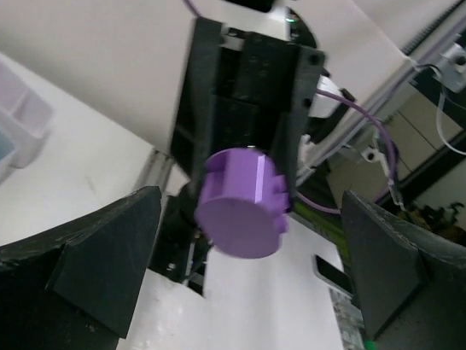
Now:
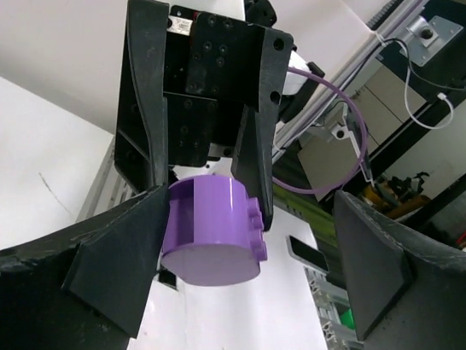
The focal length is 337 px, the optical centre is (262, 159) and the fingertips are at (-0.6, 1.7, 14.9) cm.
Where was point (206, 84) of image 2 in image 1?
[250, 91]
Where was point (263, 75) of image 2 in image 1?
[297, 84]
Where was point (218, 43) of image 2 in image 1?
[262, 58]
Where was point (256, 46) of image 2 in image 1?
[293, 61]
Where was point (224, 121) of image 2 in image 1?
[262, 127]
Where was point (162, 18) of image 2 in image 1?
[217, 33]
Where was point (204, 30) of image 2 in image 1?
[251, 46]
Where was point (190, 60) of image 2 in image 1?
[239, 71]
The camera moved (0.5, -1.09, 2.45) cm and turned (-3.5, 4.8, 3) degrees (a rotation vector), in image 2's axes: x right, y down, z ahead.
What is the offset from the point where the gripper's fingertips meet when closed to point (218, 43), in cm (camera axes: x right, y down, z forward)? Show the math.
In image 1: (262, 58)
Lens distortion: small
Corrected for the turn = (262, 58) rotated by (3.5, -4.8, -3) degrees = (227, 36)
Disparity in x = 227 - 218 = 9 px, too small to triangulate
Estimated depth ~ 20.7 cm
Right of the camera = (x - centre x) * depth / focal length = (218 - 262) * 20.7 / 337 = -2.7 cm
Down from the camera = (y - centre y) * depth / focal length = (43 - 159) * 20.7 / 337 = -7.1 cm
From the fingertips = (right, down, depth) - fingertips = (-2.7, -7.1, 20.7) - (-0.6, 1.7, 14.9) = (-2.1, -8.8, 5.8) cm
If I closed now, would that point be between the fingertips? no
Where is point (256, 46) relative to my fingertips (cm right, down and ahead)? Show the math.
In image 1: (293, 61)
Lens distortion: small
Corrected for the turn = (293, 61) rotated by (3.5, -4.8, -3) degrees = (259, 38)
Disparity in y = 38 - 46 = -8 px, too small to triangulate
Estimated depth ~ 21.4 cm
Right of the camera = (x - centre x) * depth / focal length = (256 - 262) * 21.4 / 337 = -0.4 cm
Down from the camera = (y - centre y) * depth / focal length = (46 - 159) * 21.4 / 337 = -7.2 cm
From the fingertips = (right, down, depth) - fingertips = (-0.4, -7.2, 21.4) - (-0.6, 1.7, 14.9) = (0.2, -8.9, 6.5) cm
If I closed now, would that point be between the fingertips? no
